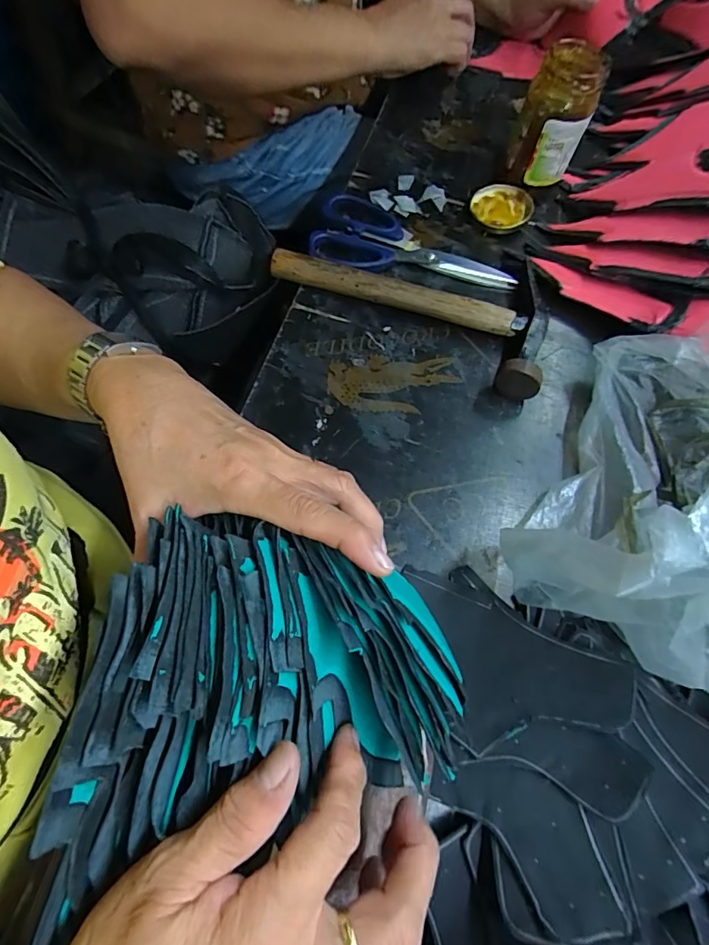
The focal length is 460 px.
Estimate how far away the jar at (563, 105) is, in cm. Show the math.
Edges: (587, 42), (519, 186)
Actual size ~ 14.5 cm
Size in pixels = sqrt((587 - 519)**2 + (186 - 42)**2) = 159 px
Depth = focal length * actual size / size in pixels = 460 * 14.5 / 159 = 41.9 cm
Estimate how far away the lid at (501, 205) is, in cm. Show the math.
Edges: (468, 208), (534, 208)
Actual size ~ 6.4 cm
Size in pixels = 534 - 468 = 66 px
Depth = focal length * actual size / size in pixels = 460 * 6.4 / 66 = 44.6 cm
